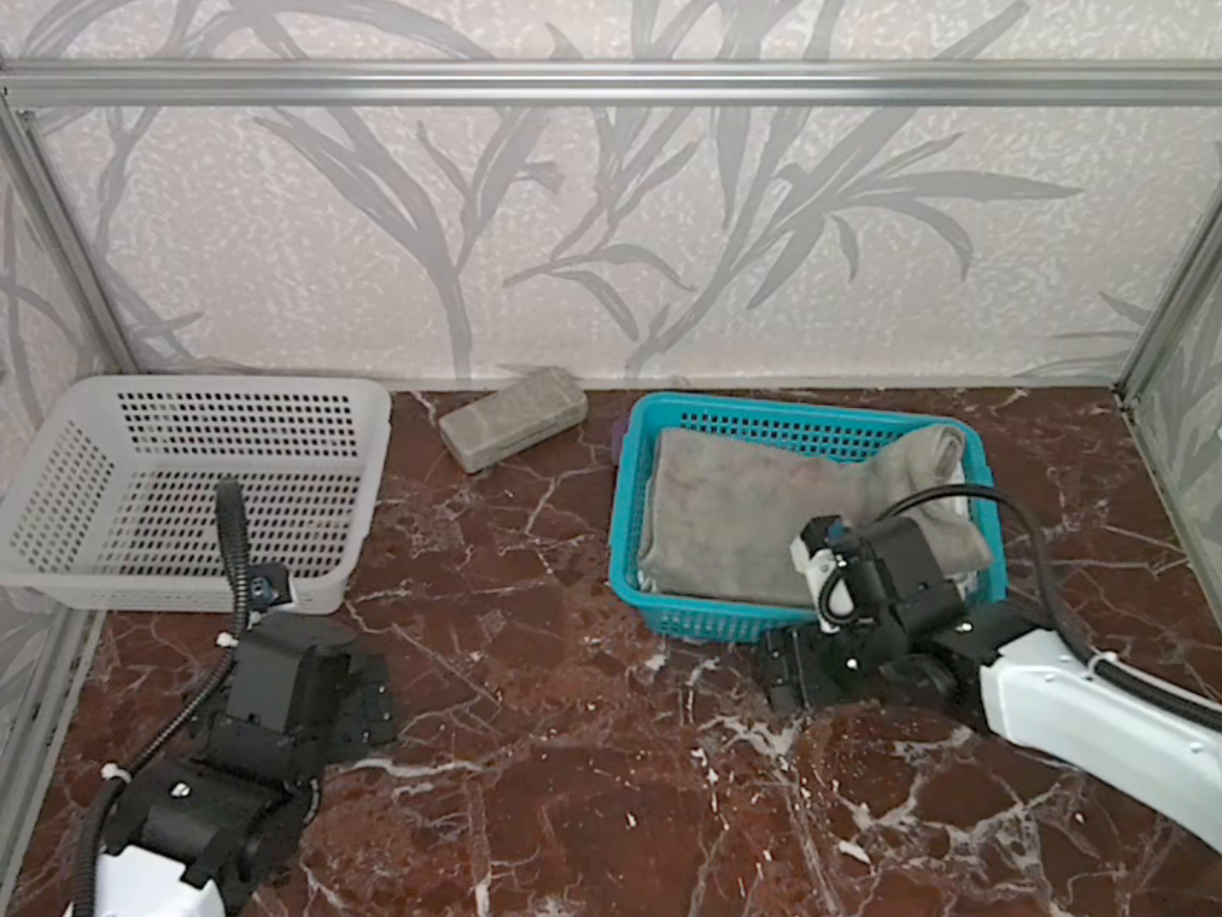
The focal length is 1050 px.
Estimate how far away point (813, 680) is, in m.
0.817
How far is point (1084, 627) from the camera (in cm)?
104.1
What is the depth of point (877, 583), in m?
0.731
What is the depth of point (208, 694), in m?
0.608
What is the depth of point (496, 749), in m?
0.955
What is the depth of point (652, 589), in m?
0.991
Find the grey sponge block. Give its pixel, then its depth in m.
(546, 403), 1.195 m
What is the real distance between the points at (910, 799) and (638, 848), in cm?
24.6
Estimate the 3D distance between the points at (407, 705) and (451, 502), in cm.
24.5
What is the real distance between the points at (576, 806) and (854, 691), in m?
0.277
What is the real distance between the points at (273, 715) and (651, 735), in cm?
44.8
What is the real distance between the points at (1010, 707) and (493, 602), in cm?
55.9
